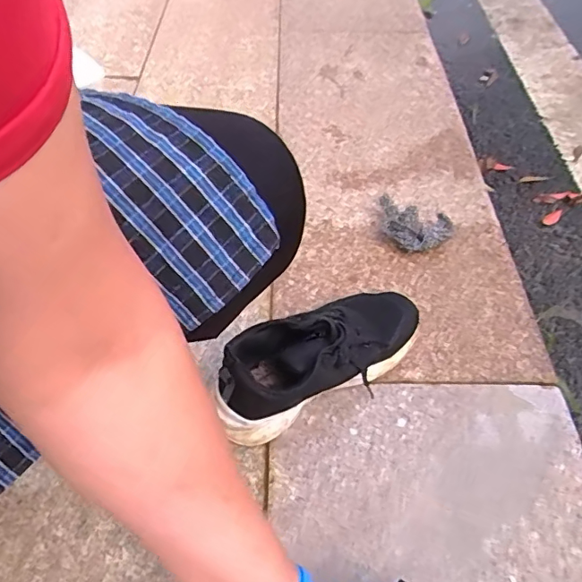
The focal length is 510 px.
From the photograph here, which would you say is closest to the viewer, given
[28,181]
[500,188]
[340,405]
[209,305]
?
[28,181]

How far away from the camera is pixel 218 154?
0.907 feet

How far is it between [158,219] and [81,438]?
0.112 meters

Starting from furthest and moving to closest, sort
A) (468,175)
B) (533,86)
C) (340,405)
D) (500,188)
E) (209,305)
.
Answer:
1. (533,86)
2. (500,188)
3. (468,175)
4. (340,405)
5. (209,305)

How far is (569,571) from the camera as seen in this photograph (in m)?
0.439

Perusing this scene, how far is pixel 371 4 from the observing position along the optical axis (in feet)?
3.840

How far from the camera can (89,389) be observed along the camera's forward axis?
0.225 m

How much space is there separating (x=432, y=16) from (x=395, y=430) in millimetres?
1183

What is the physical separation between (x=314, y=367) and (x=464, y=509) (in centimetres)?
18.9

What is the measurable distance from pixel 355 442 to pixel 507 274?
1.012 feet

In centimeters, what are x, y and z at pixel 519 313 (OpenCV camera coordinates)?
(27.4, 2.7, 61.2)

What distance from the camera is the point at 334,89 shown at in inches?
36.55

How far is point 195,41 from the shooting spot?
1053 mm

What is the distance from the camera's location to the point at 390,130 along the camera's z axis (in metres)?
0.850

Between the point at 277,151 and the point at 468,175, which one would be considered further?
the point at 468,175

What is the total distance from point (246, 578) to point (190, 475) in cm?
7.9

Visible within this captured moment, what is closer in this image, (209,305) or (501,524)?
(209,305)

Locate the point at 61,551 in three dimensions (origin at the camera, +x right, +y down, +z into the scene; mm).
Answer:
(-198, 224, 440)

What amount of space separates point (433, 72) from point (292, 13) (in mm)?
423

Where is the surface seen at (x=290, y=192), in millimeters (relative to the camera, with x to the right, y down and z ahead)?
(0, -64, 330)

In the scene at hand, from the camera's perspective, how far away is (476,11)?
4.247 feet

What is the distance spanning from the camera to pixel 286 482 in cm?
48.3

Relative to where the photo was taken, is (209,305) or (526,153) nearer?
(209,305)
